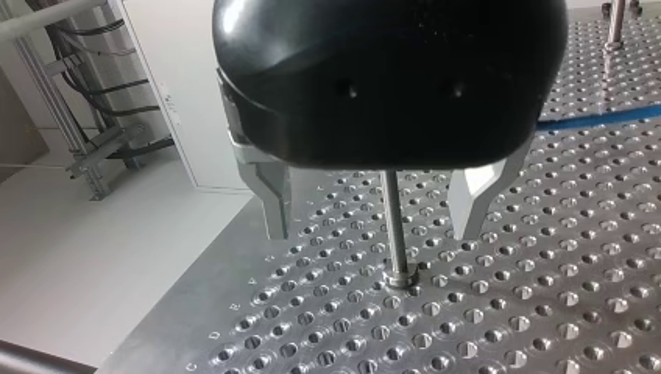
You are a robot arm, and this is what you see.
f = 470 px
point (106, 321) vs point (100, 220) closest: Point (106, 321).
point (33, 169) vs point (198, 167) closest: Point (198, 167).
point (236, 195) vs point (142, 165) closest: Point (236, 195).
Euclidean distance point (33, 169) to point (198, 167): 1.09 m.
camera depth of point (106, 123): 1.97 m.
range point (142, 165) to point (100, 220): 0.40 m.
